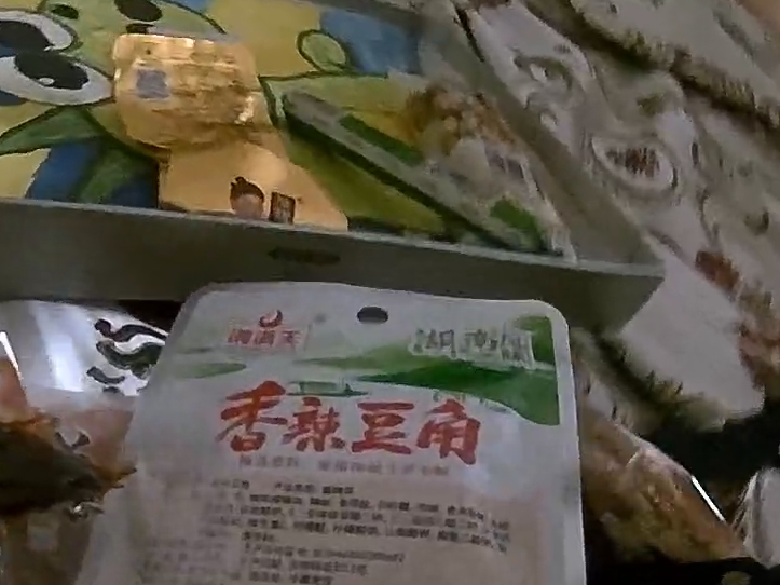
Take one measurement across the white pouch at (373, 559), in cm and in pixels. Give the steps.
Physical size ≈ 9.2 cm
Opposite edges: (93, 550), (581, 566)
Size in pixels = √((581 − 93)² + (566 − 550)²) = 488 px
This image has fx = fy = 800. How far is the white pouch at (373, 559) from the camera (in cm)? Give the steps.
Depth = focal length × physical size ÷ size in pixels = 800 × 9.2 ÷ 488 = 15.1 cm
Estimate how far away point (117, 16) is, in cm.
35.4
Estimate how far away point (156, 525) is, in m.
0.152
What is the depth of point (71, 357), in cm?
20.7
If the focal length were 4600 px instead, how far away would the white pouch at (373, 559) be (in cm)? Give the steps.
Depth = focal length × physical size ÷ size in pixels = 4600 × 9.2 ÷ 488 = 86.7 cm
